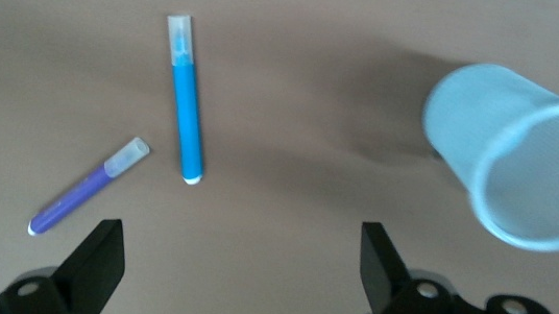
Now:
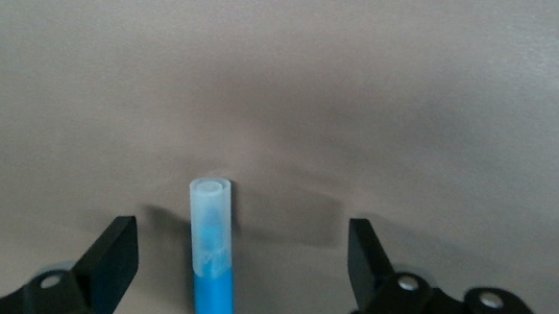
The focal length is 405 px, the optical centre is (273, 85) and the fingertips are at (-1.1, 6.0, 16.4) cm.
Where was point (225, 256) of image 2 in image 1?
[189, 55]
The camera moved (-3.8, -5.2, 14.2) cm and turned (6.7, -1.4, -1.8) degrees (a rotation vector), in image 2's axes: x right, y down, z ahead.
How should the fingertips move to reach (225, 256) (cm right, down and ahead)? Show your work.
Same point in image 1: (189, 55)
Lens distortion: small
Without the rotation = (189, 55) rotated by (-6.7, 1.4, 1.8) degrees = (200, 100)
Parallax in y = 100 - 256 = -156 px
Pixels from centre = 100 - 85 = 15 px
Depth = (focal length · move down - pixels from centre · move ahead) / parallax = (405 · (-5.2) - 15 · 14.2) / (-156) = (-2106 - 213) / (-156) = -2319 / (-156) = 14.9 cm
Right of the camera = (x - centre x) · depth / focal length = (225 - 273) · 14.9 / 405 = -1.8 cm
Down from the camera = (y - centre y) · depth / focal length = (256 - 85) · 14.9 / 405 = 6.3 cm
Offset = (right, down, depth) - fingertips = (-1.8, 6.3, 14.9) - (-1.1, 6.0, 16.4) = (-0.7, 0.3, -1.5) cm
Would closing now pinch that exact spot? yes
